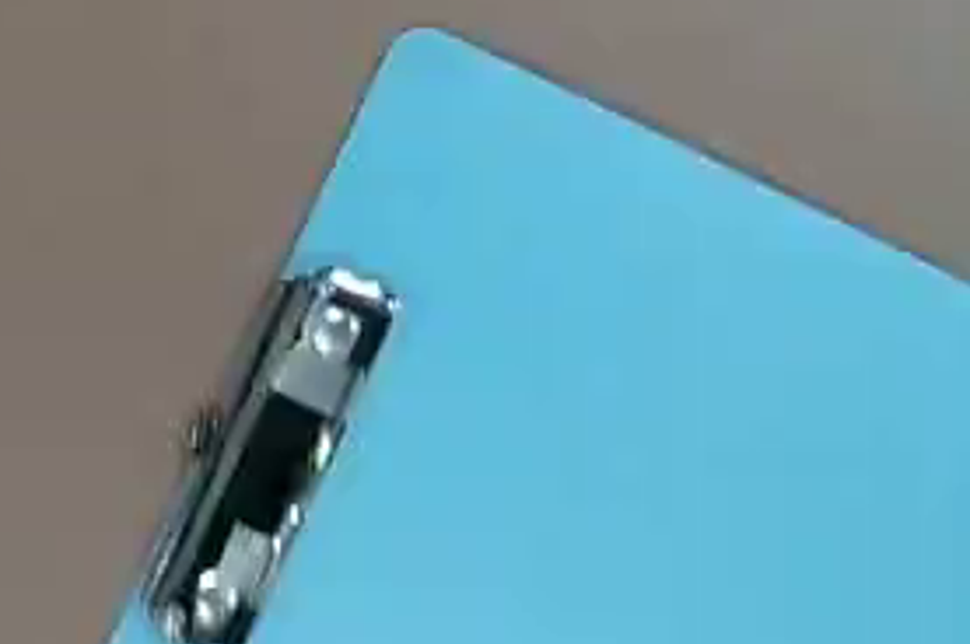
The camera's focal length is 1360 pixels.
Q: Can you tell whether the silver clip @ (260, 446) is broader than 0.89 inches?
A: yes
